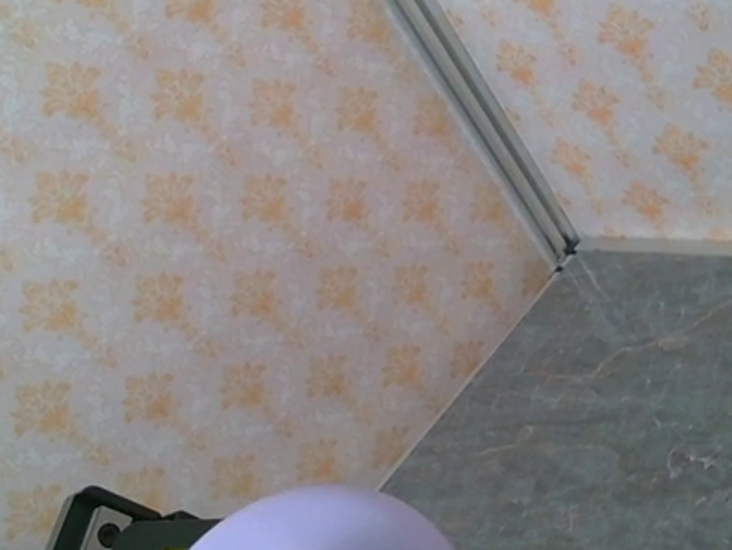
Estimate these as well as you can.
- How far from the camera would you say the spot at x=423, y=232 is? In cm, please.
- 82.5 centimetres
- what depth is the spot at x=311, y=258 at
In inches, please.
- 29.9 inches
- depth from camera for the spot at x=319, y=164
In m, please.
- 0.757 metres
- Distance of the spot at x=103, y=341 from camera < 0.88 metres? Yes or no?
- yes
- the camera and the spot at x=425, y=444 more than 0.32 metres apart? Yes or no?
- yes
